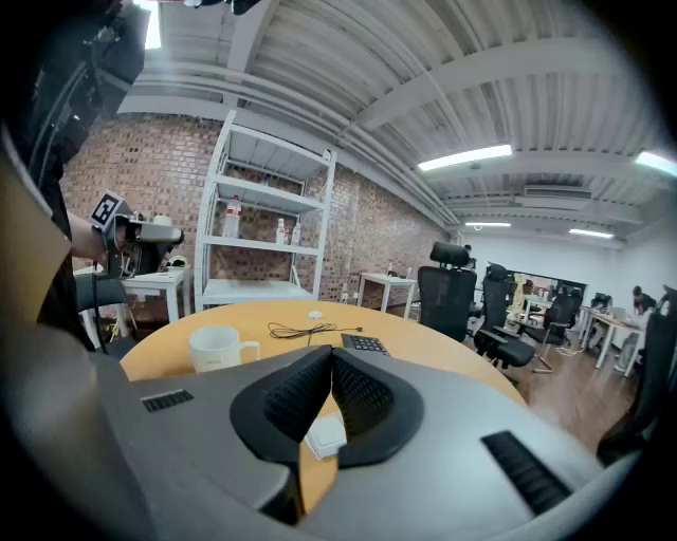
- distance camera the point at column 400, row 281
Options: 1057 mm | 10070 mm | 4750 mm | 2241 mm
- 2241 mm
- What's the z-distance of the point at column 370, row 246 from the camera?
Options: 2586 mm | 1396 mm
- 2586 mm
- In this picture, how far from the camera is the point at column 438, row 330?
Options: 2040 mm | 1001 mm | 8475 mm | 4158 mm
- 1001 mm
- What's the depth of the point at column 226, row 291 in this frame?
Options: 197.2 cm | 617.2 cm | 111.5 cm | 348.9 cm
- 111.5 cm
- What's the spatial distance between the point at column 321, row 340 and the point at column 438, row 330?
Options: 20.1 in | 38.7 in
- 38.7 in
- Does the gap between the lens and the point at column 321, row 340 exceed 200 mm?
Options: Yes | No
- Yes
